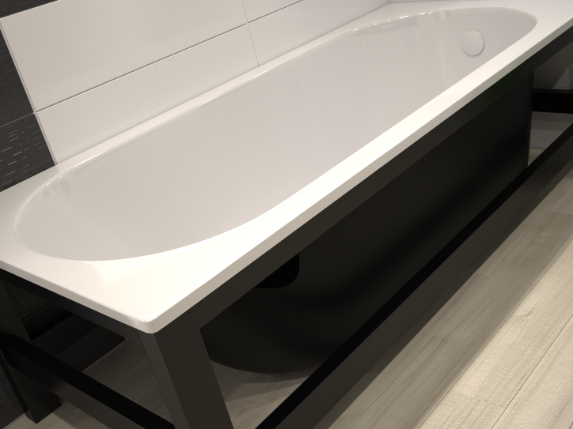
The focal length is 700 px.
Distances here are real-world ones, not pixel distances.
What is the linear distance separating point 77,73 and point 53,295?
2.86ft

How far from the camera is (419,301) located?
6.29 feet

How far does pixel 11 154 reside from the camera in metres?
2.06

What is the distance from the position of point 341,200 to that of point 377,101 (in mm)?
1503

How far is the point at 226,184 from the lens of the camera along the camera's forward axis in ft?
8.23

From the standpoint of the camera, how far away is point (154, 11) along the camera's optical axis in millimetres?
2324

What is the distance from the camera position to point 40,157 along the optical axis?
2127 millimetres

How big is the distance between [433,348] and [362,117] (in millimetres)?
1243

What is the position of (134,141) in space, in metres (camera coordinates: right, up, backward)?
(-0.48, 0.23, -2.25)

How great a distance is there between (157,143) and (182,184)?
0.17m

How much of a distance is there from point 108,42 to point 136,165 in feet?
1.31

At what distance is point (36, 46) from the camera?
6.76 feet

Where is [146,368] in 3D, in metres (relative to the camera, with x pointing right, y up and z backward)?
(-0.44, -0.49, -2.30)

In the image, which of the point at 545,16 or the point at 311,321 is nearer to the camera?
the point at 311,321

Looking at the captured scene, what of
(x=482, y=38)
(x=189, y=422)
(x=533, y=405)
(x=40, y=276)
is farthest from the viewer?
(x=482, y=38)

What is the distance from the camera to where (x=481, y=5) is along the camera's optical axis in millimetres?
2763

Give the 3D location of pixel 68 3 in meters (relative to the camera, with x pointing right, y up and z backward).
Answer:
(-0.65, 0.63, -2.11)

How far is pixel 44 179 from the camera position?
2.06 m

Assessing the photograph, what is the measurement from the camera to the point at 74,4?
2.12 m

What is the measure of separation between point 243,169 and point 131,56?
1.84ft

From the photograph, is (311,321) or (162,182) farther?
(162,182)

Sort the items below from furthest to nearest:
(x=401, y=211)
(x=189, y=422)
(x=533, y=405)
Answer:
(x=401, y=211) > (x=533, y=405) > (x=189, y=422)

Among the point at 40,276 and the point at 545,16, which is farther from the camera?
the point at 545,16
